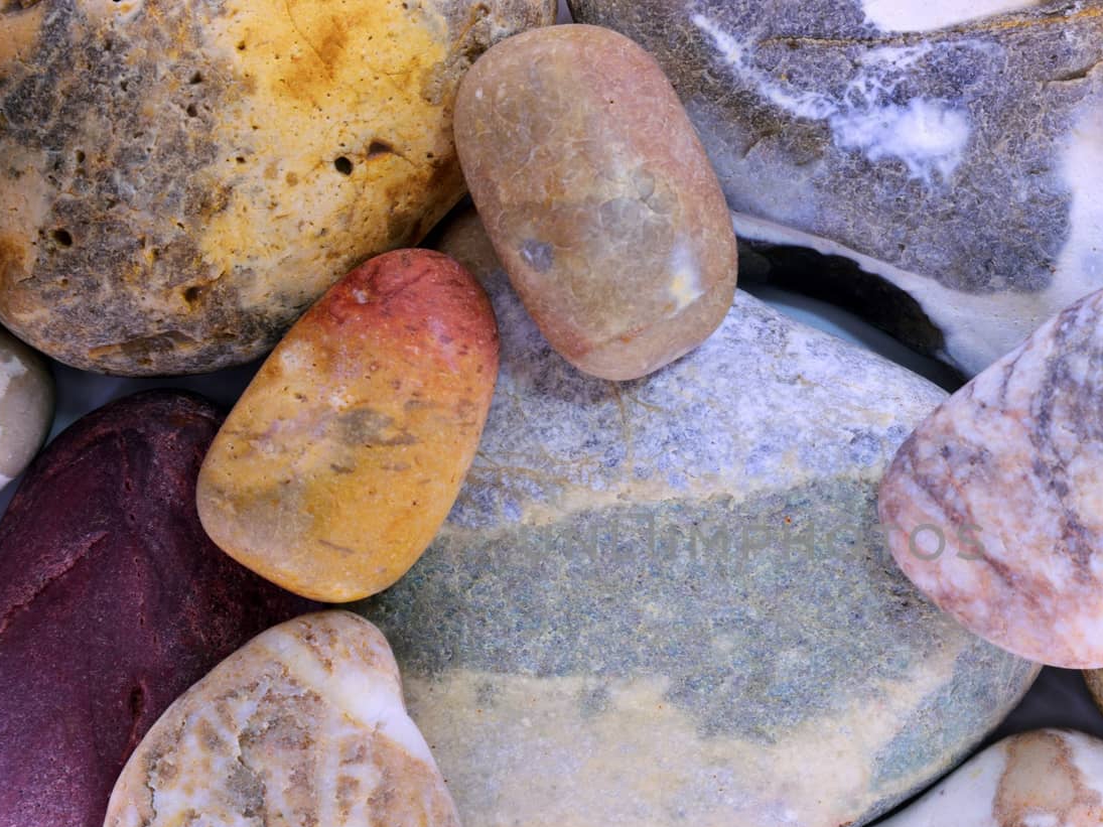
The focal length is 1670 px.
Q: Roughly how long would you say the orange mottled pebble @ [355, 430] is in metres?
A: around 0.03 m
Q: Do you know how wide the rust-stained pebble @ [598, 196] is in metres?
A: Maybe 0.02 m.
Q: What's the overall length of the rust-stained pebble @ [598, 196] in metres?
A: I'd put the rust-stained pebble @ [598, 196] at 0.03 m.
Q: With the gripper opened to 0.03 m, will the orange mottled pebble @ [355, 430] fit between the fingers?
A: Yes
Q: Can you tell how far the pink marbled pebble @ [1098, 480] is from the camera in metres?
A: I'd say 0.14 m.
